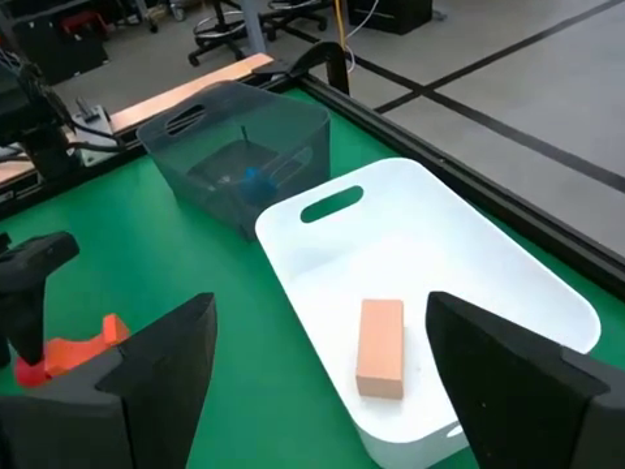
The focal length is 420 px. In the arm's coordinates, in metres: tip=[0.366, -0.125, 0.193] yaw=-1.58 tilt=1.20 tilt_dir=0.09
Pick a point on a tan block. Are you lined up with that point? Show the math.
Tan block: pixel (382, 344)
Spot straight below the gripper: below the image
Offset right in the image ≈ 0.019 m
Offset up in the image ≈ 0.091 m
Image right, in the arm's axes = (cos(yaw), sin(yaw)) = (cos(-1.58), sin(-1.58)) = (-0.009, -1.000)
Image up, in the arm's axes = (-sin(yaw), cos(yaw)) = (1.000, -0.009)
Move = offset right × image right + offset up × image up = 0.019 × (-0.009, -1.000) + 0.091 × (1.000, -0.009) = (0.091, -0.020) m
Goal = tip + move = (0.366, -0.125) + (0.091, -0.020) = (0.457, -0.145) m
Length of the move = √(0.091² + (-0.020)²) = 0.093 m
Lined up (within 0.02 m)? 0.093 ≥ 0.02, so no
